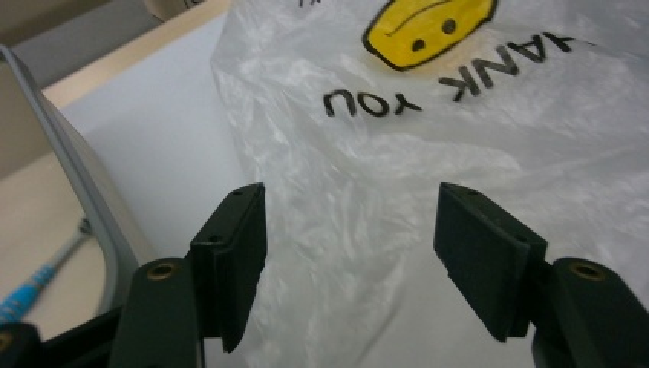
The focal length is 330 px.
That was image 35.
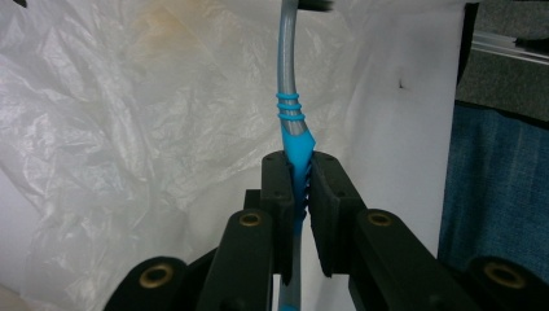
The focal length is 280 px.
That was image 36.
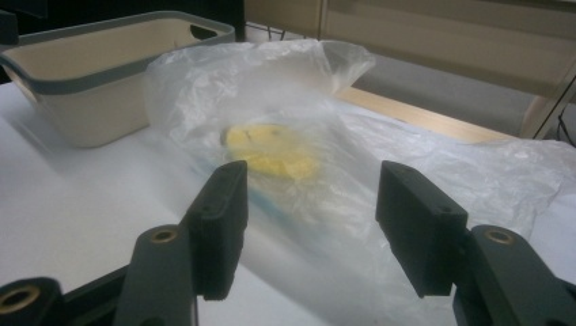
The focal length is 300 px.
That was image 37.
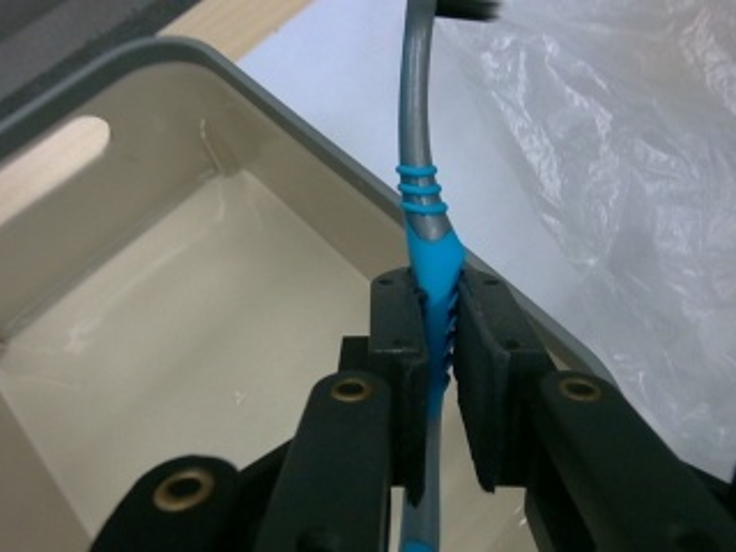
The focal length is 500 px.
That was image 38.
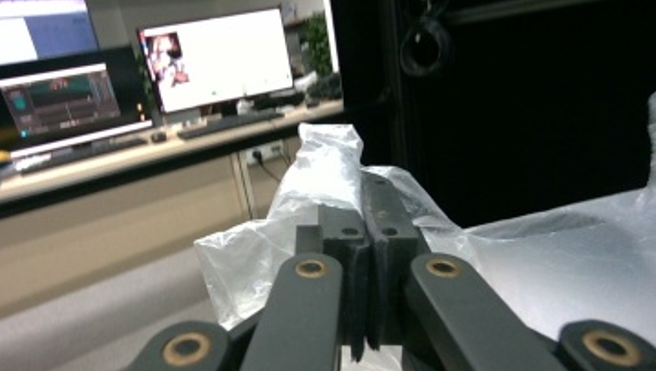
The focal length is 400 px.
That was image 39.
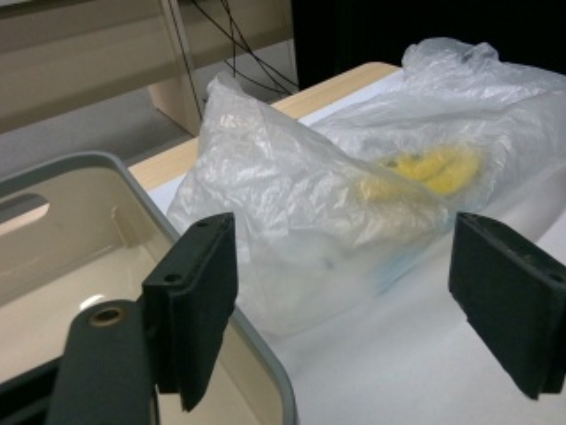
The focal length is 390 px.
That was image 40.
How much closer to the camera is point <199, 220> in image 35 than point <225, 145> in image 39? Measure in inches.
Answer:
33.4 inches.
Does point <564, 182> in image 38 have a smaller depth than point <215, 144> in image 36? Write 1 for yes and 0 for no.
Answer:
0
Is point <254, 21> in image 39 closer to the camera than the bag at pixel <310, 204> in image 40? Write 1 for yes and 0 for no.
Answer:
0
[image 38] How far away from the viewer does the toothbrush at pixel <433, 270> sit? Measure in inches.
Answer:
3.5 inches.
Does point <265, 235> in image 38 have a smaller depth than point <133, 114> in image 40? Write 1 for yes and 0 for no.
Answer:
1
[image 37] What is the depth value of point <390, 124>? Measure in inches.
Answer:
14.0 inches.
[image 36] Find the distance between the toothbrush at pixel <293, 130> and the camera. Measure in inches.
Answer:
3.8 inches.
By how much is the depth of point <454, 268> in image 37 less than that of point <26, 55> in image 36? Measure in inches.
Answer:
7.8 inches.
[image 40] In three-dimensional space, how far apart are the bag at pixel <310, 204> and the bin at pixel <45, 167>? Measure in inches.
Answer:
7.6 inches.
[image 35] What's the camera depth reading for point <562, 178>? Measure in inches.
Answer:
8.3 inches.
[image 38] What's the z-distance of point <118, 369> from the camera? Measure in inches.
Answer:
10.2 inches.
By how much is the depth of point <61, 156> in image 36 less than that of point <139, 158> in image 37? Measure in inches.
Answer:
4.1 inches.
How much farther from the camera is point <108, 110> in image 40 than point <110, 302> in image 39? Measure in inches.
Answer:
13.2 inches.
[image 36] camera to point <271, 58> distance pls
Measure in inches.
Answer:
10.3 inches.
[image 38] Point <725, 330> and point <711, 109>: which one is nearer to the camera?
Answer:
Point <725, 330>.
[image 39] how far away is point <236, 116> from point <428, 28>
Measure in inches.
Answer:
38.3 inches.
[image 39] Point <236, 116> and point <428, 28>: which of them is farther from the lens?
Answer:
Point <236, 116>.
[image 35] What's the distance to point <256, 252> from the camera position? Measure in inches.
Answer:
3.4 inches.
